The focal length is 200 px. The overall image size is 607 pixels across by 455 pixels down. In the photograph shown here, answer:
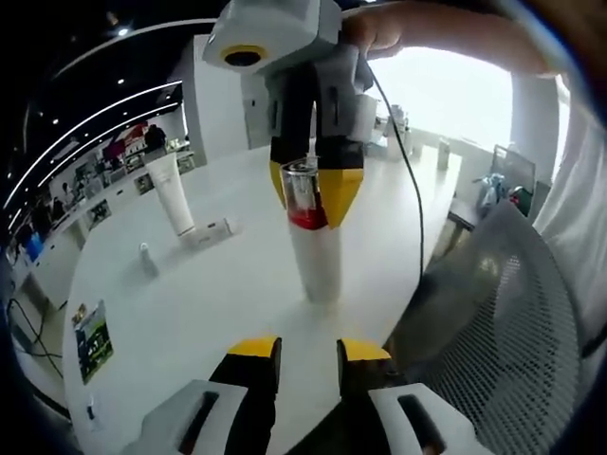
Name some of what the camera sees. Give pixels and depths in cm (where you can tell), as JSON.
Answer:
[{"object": "tiny bottle", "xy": [147, 257], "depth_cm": 29.4}, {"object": "white table", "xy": [208, 303], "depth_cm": 24.8}, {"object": "grey mesh chair", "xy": [494, 333]}, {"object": "small tube", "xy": [212, 228], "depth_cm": 35.3}, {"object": "green leaflet", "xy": [85, 328]}, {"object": "white bottle", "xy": [320, 265], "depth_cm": 19.0}]

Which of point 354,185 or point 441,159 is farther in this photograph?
point 441,159

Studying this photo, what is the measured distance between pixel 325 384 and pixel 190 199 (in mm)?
641

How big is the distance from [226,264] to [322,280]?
0.606 ft

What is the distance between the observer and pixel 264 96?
8.060 ft

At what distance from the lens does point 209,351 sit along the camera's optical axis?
193 millimetres

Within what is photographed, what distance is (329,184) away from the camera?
127 mm

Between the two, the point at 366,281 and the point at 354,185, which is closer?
the point at 354,185

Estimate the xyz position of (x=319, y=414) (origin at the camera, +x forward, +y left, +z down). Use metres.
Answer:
(0.140, -0.008, 0.156)

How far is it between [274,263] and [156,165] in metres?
0.277

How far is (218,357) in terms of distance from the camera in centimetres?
18.7

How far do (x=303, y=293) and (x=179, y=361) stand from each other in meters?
0.189

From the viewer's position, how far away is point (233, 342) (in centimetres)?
20.4

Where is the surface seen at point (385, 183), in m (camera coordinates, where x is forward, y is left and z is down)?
(0.551, -0.223, -0.194)

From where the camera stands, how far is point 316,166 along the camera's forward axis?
149 mm

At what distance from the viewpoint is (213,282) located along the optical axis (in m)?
0.278

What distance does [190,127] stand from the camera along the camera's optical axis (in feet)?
6.732

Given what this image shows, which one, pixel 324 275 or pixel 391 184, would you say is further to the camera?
pixel 391 184
